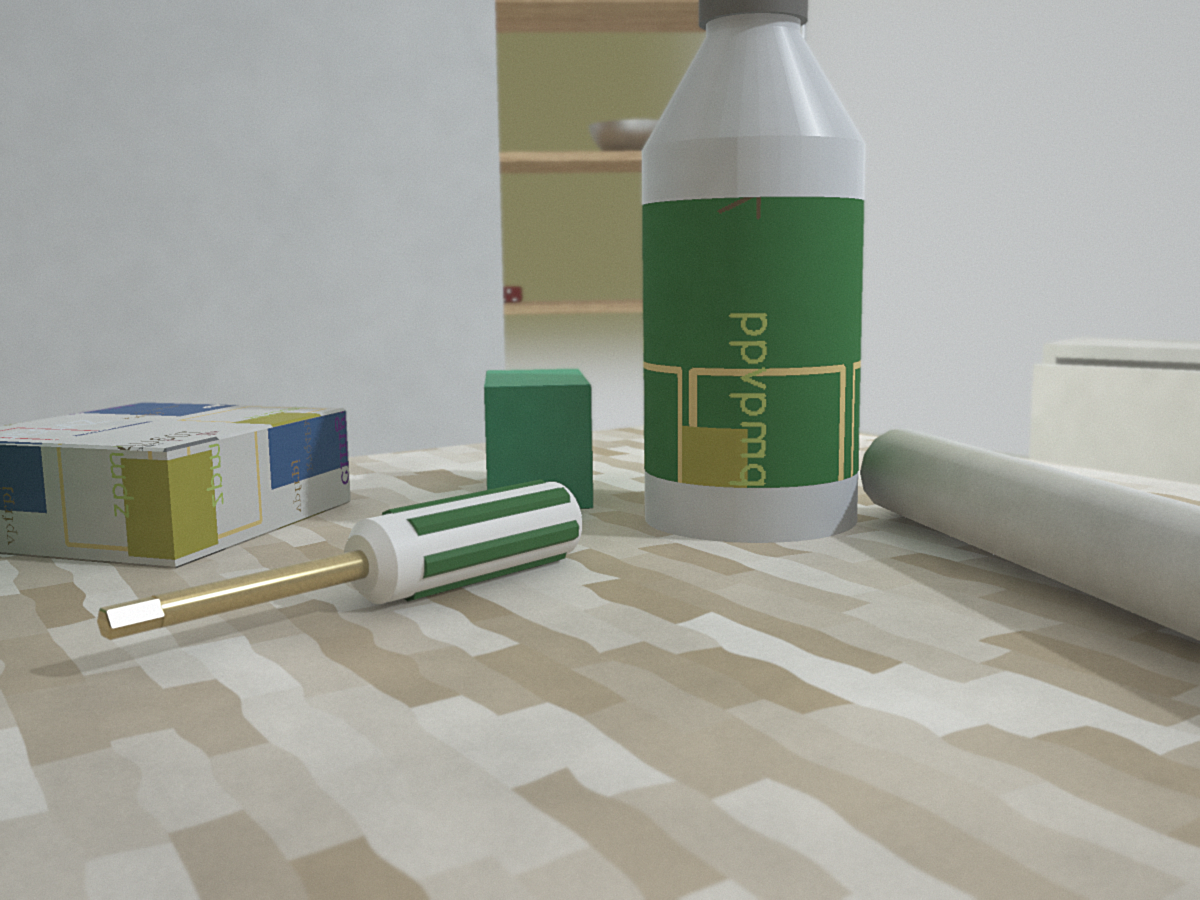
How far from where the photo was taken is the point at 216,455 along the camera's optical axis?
0.30 m

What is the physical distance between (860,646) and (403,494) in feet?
0.65

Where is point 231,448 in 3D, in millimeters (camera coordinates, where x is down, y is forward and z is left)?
(0, 305, 99)

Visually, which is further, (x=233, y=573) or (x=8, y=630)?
(x=233, y=573)

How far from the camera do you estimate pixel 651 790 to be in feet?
0.53

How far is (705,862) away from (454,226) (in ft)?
2.15

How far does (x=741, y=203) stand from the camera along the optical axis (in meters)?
0.29

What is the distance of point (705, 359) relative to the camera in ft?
0.99

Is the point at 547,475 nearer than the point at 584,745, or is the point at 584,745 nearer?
the point at 584,745

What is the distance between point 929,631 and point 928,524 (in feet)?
0.26

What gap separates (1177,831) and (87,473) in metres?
0.25

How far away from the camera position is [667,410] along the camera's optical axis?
1.023ft

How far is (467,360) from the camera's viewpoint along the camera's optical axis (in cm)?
77.4

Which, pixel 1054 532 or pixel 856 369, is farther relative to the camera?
pixel 856 369

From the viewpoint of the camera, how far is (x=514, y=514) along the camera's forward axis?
0.27m

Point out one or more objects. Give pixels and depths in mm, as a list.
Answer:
- block (539, 429): 346 mm
- bottle (752, 289): 294 mm

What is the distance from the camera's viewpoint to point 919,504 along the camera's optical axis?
302 millimetres

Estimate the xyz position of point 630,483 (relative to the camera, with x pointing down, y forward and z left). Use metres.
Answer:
(0.012, 0.391, -0.011)
